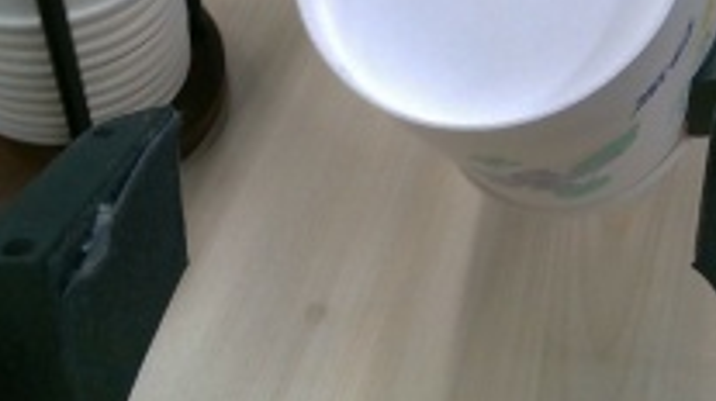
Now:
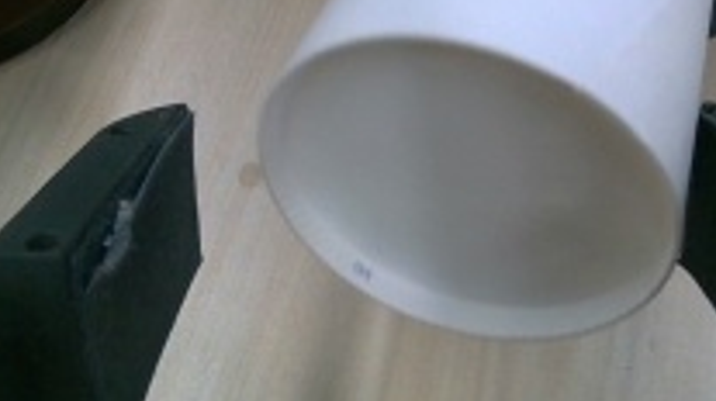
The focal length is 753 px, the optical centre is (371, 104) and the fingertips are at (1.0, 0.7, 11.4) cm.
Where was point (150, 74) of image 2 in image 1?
[235, 220]
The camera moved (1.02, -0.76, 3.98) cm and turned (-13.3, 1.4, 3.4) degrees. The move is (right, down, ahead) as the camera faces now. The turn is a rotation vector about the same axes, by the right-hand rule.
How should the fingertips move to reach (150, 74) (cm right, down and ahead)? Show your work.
In image 1: (235, 220)
Lens distortion: small
Without the rotation = (235, 220) rotated by (13.3, -1.4, -3.4) degrees = (219, 53)
Parallax in x = 219 − 150 = 69 px
Pixels from centre = 219 − 371 = -152 px
Depth = (focal length × move right − pixels from centre × move ahead) ÷ parallax = (753 × 1.02 − (-152) × 3.98) ÷ 69 = (768.06 − (-604.96)) ÷ 69 = 1373.02 ÷ 69 = 19.9 cm
Right of the camera = (x − centre x) × depth ÷ focal length = (150 − 371) × 19.9 ÷ 753 = -5.8 cm
Down from the camera = (y − centre y) × depth ÷ focal length = (74 − 104) × 19.9 ÷ 753 = -0.8 cm
Offset = (right, down, depth) − fingertips = (-5.8, -0.8, 19.9) − (1.0, 0.7, 11.4) = (-6.8, -1.5, 8.5) cm
Between the fingers? no
